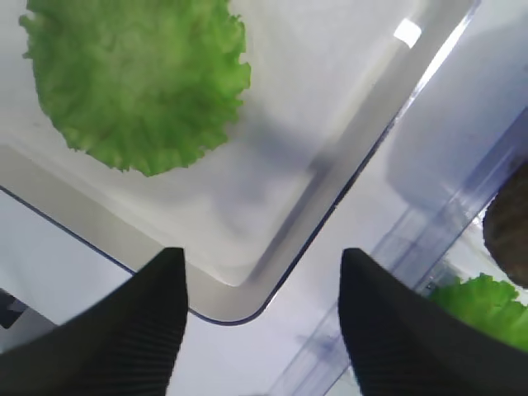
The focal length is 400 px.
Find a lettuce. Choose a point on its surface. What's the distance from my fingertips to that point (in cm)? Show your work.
Where the fingertips would meet: at (264, 268), depth: about 12.2 cm
Lettuce: at (142, 80), depth: about 19.6 cm
Ahead = object depth - fingertip depth = 19.6 - 12.2 = 7.4 cm
Right of the fingertips: about -6.0 cm
Down from the fingertips: about -7.6 cm
Total distance = sqrt(ahead^2 + right^2 + down^2) = sqrt(7.4^2 + (-6.0)^2 + (-7.6)^2) = 12.2 cm
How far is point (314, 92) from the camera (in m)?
0.198
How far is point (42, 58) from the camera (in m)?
0.203
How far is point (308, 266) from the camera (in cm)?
23.0
